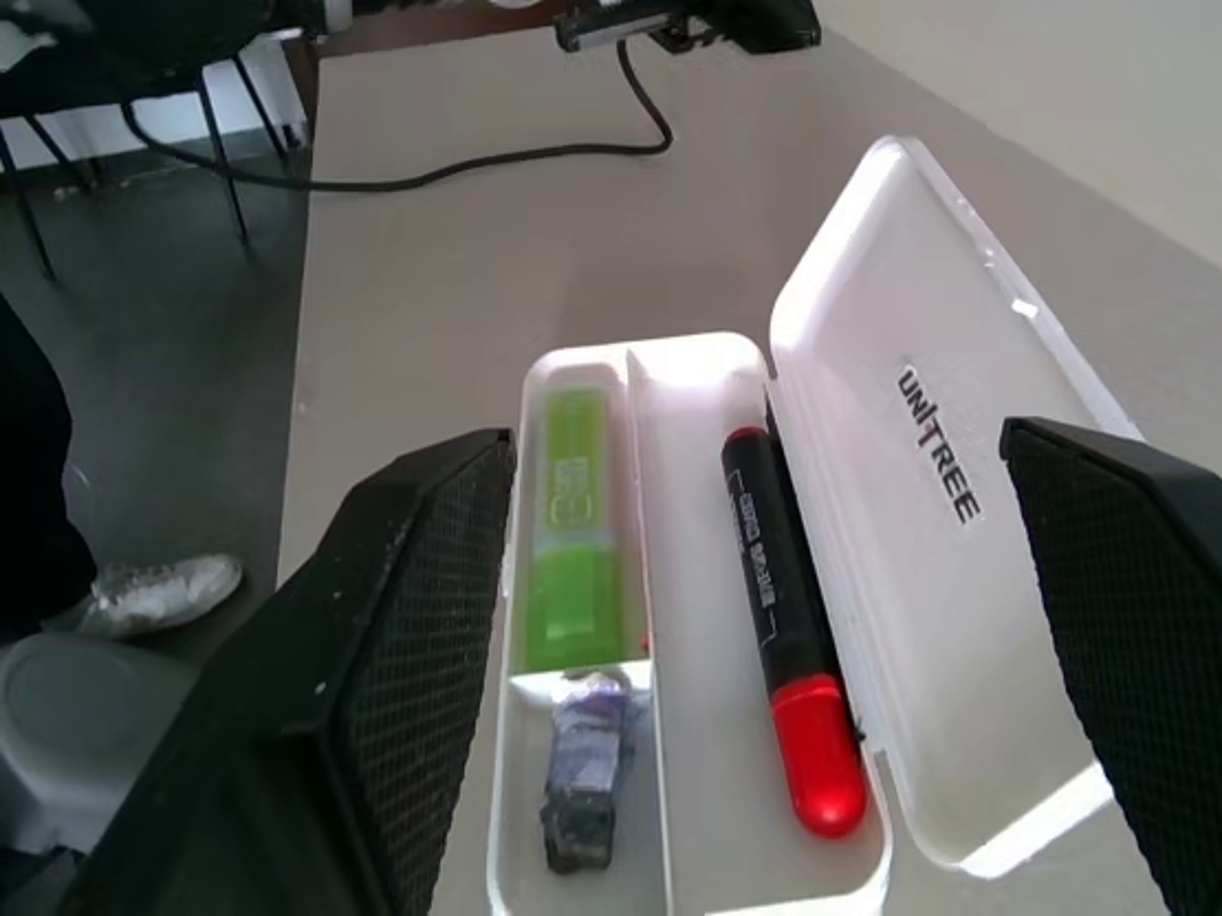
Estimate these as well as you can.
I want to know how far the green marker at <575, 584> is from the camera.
249 millimeters.
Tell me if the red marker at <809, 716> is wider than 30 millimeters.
Nope.
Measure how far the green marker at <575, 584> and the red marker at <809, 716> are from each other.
77 millimeters.
